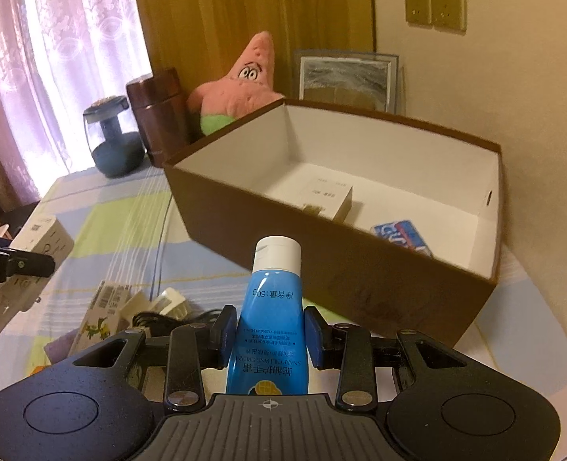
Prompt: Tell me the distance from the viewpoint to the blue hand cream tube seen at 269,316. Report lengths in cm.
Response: 13.0

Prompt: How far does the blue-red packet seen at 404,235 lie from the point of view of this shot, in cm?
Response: 30.7

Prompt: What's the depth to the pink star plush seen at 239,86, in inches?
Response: 19.4

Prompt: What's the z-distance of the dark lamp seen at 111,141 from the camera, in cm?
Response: 53.5

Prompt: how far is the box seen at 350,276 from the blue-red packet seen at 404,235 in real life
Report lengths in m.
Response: 0.115

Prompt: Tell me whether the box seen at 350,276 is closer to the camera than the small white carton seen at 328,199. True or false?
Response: True

